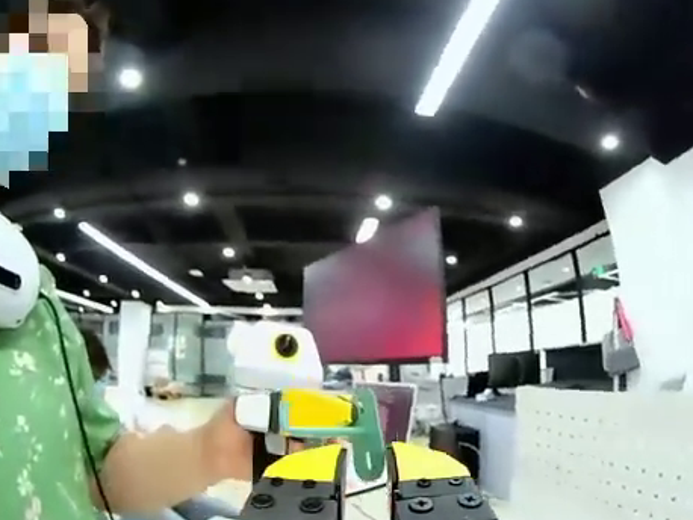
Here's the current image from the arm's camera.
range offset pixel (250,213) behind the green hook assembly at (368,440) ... 3.5 m
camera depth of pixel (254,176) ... 3.0 m
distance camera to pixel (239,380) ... 0.2 m
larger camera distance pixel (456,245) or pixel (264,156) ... pixel (456,245)
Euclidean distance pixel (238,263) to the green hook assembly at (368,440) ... 5.0 m
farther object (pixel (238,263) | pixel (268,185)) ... pixel (238,263)
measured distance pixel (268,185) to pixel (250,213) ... 0.6 m
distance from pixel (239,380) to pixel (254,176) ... 3.0 m
